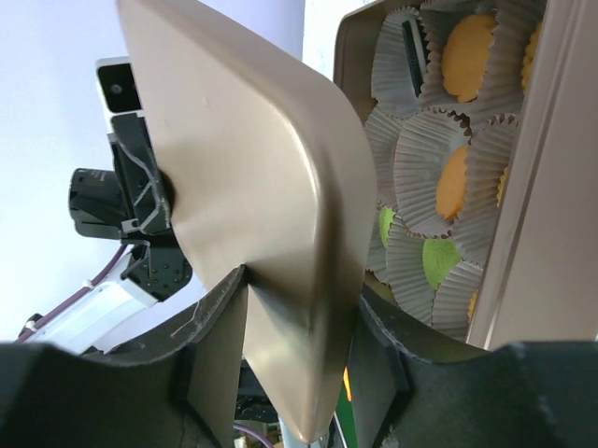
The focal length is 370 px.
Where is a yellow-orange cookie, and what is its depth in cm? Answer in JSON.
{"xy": [451, 184], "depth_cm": 20.0}
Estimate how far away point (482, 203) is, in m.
0.173
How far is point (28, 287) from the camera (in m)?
0.758
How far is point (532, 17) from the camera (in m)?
0.148
